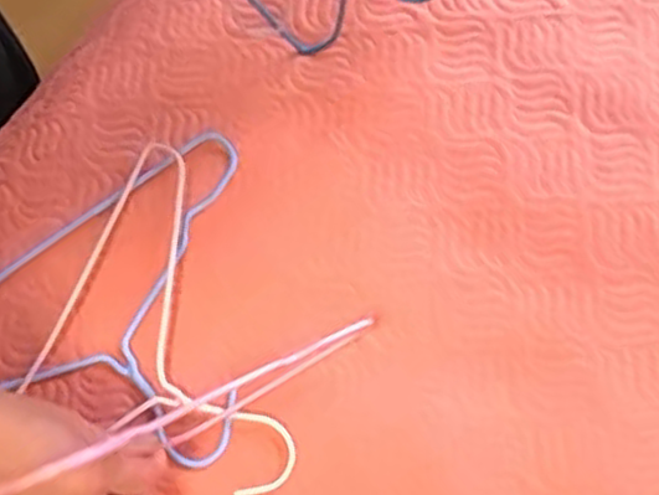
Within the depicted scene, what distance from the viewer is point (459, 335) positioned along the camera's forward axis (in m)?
0.573

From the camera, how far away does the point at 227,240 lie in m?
0.587

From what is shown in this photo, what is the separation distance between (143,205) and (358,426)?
8.02 inches

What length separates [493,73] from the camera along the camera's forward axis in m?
0.621

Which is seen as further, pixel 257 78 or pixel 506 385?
pixel 257 78

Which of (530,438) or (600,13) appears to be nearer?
(530,438)

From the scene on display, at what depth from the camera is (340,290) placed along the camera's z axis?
0.576 m

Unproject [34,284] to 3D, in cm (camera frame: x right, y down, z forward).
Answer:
(-19.6, 2.5, 56.8)

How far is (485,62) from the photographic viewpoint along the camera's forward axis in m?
0.624

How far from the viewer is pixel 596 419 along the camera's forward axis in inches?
22.07

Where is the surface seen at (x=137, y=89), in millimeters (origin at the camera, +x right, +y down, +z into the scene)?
(-138, -113, 623)

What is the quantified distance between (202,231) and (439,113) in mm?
182

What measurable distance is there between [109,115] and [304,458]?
0.274 metres

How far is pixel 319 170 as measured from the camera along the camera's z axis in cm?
60.4

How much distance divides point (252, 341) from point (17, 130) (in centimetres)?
23.7

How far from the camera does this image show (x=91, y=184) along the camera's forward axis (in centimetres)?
59.0

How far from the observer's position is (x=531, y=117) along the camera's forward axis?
60.9 cm

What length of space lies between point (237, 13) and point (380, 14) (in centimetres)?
10.2

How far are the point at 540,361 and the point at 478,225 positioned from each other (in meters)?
0.097

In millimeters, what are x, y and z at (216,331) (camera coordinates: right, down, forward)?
(-73, 55, 563)
